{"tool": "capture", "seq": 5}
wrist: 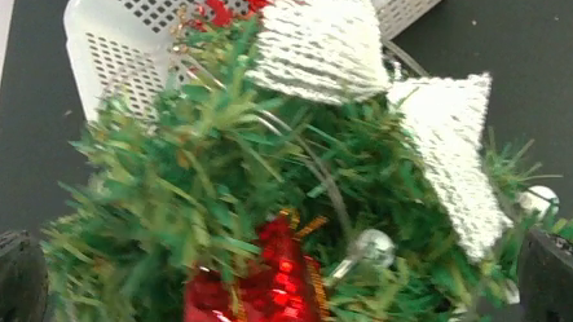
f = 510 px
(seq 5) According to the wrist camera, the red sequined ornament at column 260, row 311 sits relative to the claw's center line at 5.0 centimetres down.
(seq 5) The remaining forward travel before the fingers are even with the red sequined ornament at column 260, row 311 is 3.2 centimetres.
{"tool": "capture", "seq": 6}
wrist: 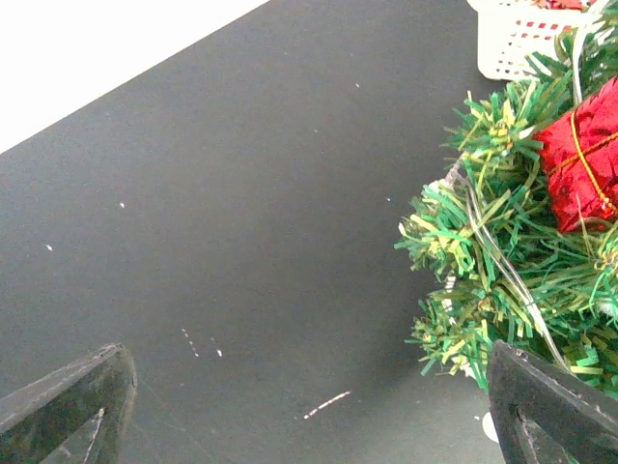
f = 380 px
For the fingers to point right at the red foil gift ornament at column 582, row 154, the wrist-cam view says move up.
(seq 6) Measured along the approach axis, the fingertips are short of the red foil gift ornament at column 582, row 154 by 3.4 centimetres.
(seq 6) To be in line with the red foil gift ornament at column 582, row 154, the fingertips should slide 7.5 centimetres right.
